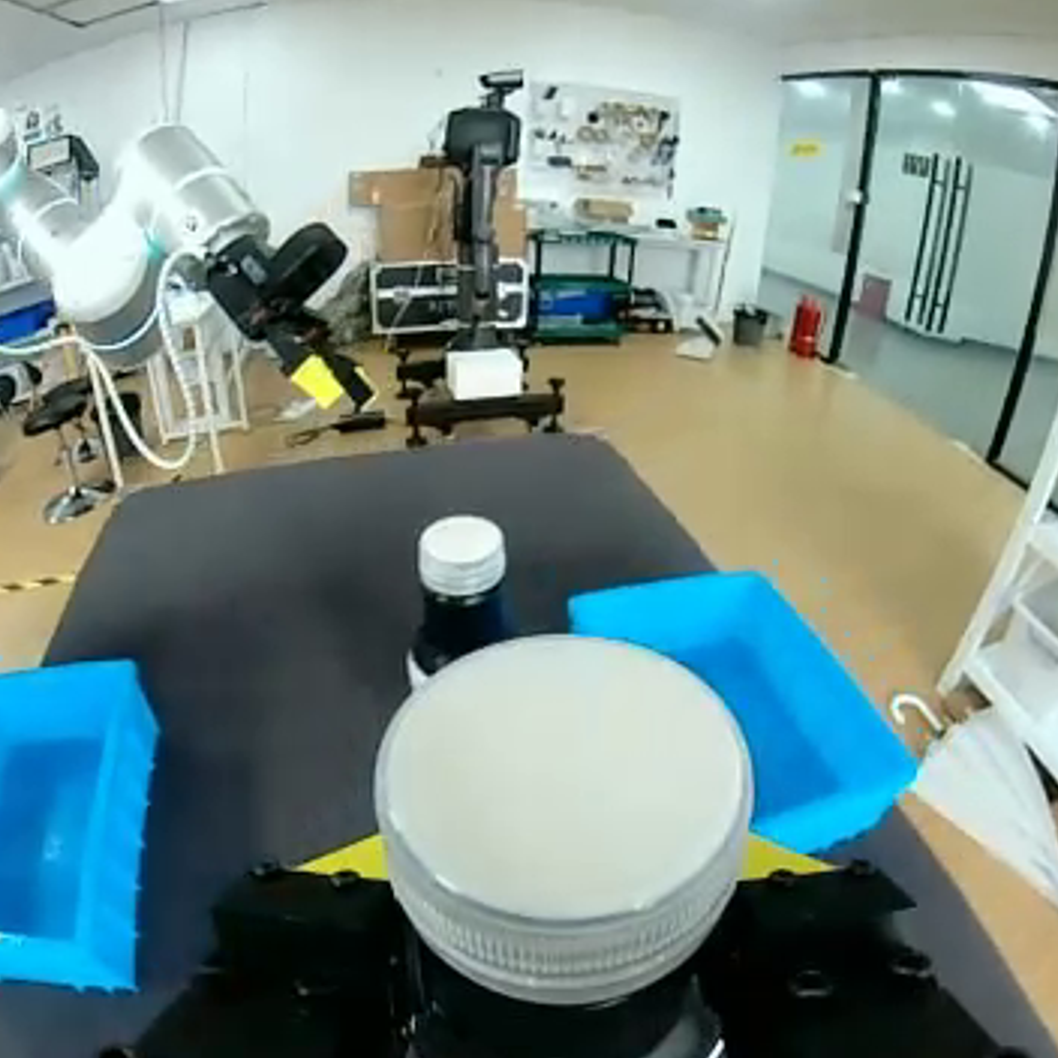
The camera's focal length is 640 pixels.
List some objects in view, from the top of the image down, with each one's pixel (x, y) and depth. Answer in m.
cardboard box: [413, 208], 3.327 m
red fire extinguisher: [807, 323], 4.122 m
black trash can: [749, 323], 4.201 m
black stool: [61, 407], 1.798 m
blue plastic bin: [828, 767], 0.438 m

